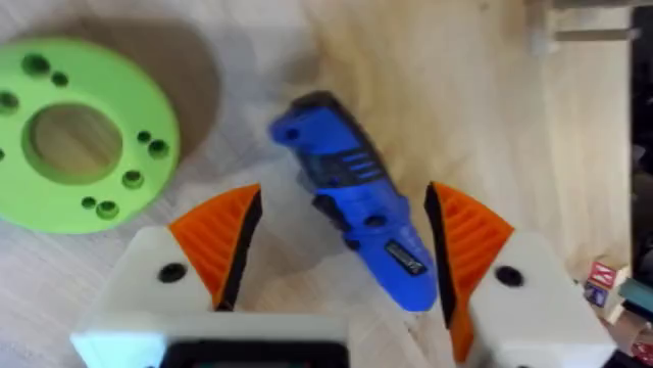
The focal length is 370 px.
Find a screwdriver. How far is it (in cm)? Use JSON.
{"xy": [356, 197], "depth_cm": 23.0}
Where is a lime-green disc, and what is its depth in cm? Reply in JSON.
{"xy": [77, 144], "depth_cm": 18.4}
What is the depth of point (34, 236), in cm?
18.9
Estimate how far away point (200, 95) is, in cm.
20.6
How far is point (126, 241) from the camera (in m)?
0.212
